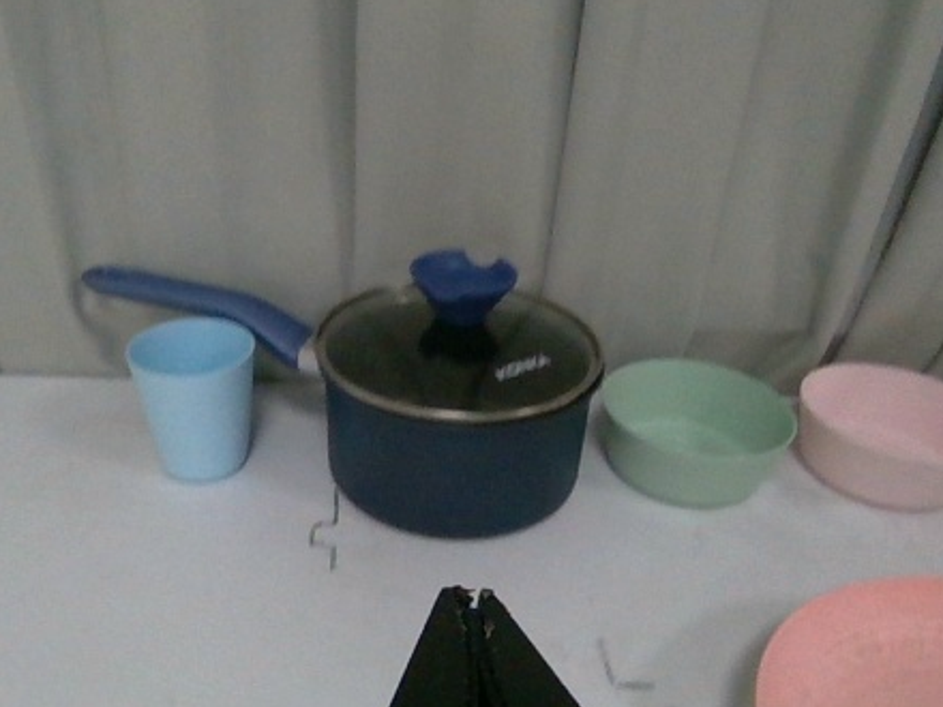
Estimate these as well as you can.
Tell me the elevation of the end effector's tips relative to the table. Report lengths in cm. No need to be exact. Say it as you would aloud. Twenty-six centimetres
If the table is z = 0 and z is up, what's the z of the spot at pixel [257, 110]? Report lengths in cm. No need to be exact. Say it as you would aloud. Twenty-one centimetres
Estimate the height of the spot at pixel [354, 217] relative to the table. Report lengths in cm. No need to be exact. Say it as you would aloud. Fourteen centimetres
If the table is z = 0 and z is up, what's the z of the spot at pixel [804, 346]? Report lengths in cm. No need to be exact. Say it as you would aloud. Five centimetres
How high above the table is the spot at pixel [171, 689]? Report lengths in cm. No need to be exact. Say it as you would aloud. Zero centimetres
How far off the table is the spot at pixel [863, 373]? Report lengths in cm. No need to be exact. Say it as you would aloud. Four centimetres
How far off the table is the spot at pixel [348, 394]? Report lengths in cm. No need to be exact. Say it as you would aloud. Nine centimetres
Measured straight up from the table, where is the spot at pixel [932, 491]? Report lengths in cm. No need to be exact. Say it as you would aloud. Two centimetres
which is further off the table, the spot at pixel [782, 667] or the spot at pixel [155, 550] The spot at pixel [782, 667]
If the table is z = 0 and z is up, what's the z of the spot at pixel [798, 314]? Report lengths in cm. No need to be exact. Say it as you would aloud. Seven centimetres
